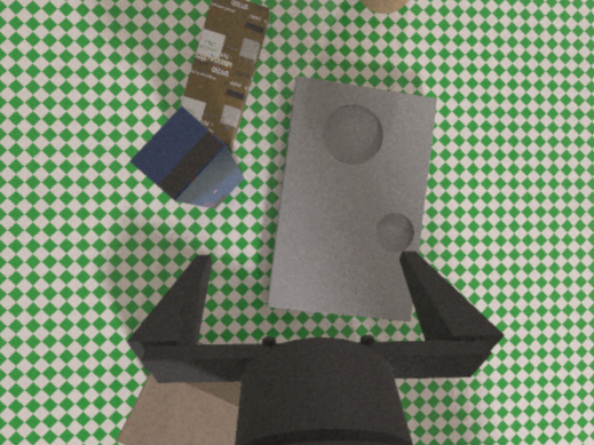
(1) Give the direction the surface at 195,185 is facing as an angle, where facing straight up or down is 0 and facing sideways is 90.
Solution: approx. 89 degrees
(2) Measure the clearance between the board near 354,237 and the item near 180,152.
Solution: approx. 3cm
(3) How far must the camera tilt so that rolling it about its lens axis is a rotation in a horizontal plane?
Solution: approx. 6 degrees
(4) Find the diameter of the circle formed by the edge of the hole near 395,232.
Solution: approx. 3cm
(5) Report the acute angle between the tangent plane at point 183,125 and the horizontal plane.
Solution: approx. 0 degrees
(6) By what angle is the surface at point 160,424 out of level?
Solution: approx. 0 degrees
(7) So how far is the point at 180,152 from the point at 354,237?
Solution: approx. 15cm
